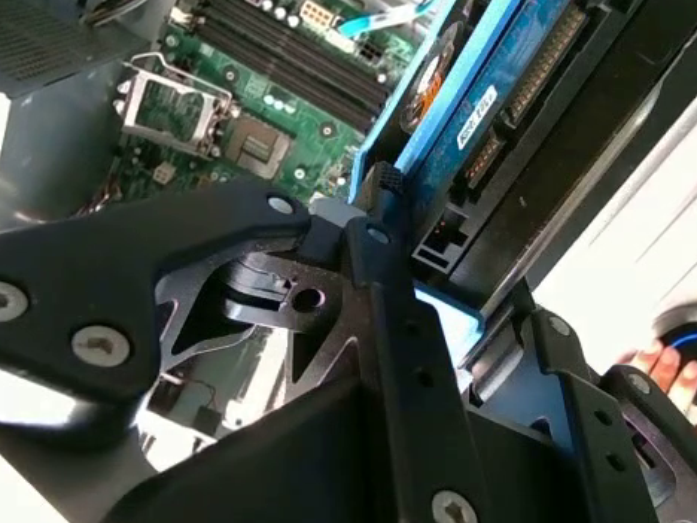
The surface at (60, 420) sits 6.5 cm from the camera.
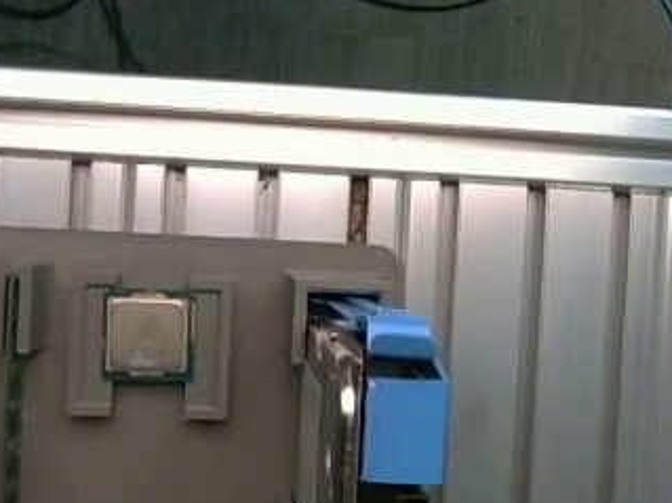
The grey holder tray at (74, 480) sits 34.3 cm from the camera.
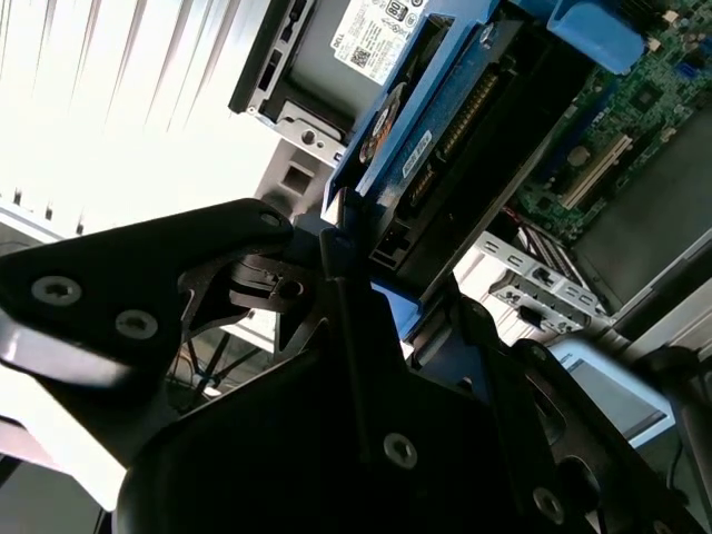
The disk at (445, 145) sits 11.3 cm from the camera.
